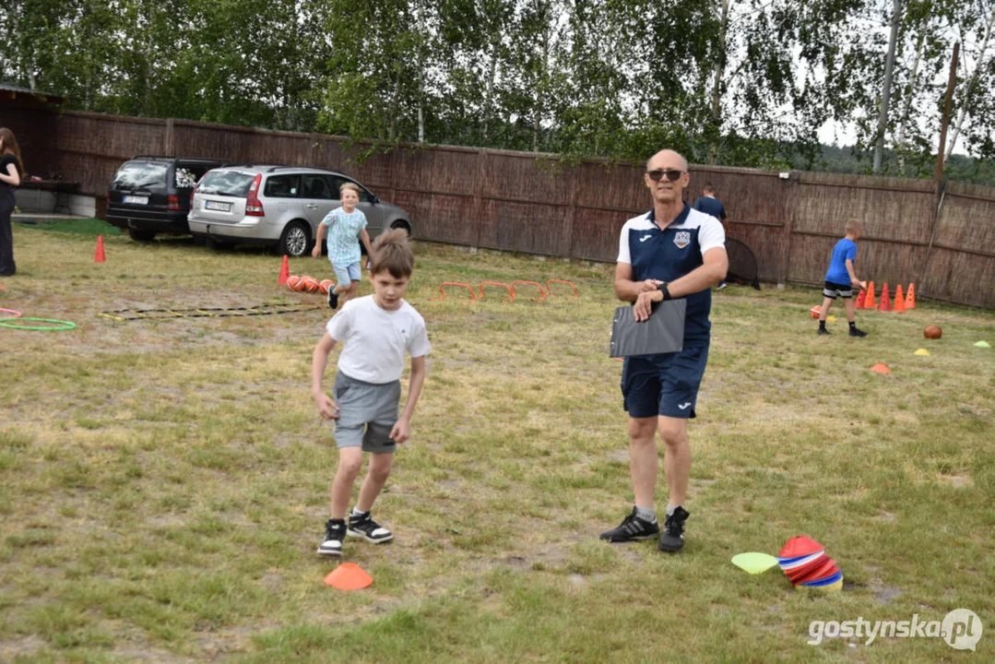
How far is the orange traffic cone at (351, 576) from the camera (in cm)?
479.3
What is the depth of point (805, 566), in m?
5.082
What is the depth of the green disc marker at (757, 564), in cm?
528.9
